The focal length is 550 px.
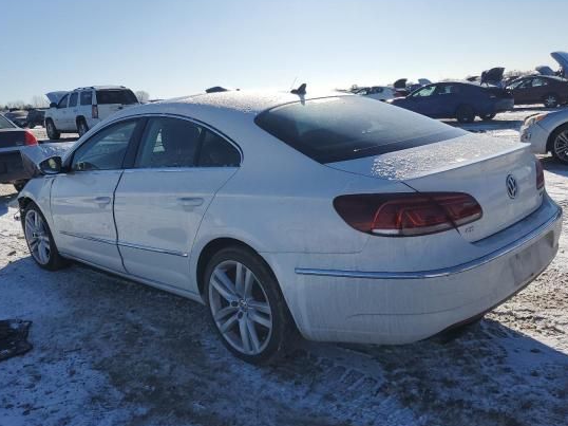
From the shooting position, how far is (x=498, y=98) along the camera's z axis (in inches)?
714

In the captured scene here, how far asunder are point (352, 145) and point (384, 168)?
37 centimetres

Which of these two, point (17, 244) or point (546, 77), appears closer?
point (17, 244)

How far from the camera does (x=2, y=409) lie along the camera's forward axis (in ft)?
9.32

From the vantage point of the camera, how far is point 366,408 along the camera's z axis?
8.83 feet

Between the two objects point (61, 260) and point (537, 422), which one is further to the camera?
point (61, 260)

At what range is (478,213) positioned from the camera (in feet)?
8.51

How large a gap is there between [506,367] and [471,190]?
3.45ft

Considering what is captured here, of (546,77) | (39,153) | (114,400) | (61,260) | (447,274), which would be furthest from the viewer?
(546,77)

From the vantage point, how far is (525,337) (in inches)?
129

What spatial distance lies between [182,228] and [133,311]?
106 centimetres

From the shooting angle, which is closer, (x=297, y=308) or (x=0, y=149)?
(x=297, y=308)

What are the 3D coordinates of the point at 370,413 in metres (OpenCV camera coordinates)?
(0.42, 0.98, 2.65)

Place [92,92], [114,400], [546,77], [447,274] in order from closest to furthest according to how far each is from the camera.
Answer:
1. [447,274]
2. [114,400]
3. [92,92]
4. [546,77]

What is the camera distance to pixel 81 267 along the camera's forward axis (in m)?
5.13

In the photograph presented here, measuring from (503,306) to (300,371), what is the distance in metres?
1.55

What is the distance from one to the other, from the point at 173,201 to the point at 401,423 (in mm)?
1822

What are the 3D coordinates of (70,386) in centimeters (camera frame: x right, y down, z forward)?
(-120, 97, 303)

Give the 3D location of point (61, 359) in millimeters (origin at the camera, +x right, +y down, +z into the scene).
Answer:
(-1368, 903, 3329)

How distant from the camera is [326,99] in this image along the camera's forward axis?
3.66 m

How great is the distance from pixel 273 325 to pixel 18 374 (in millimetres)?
1577

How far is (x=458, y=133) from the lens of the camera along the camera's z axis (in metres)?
3.41

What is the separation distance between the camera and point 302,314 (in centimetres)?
277
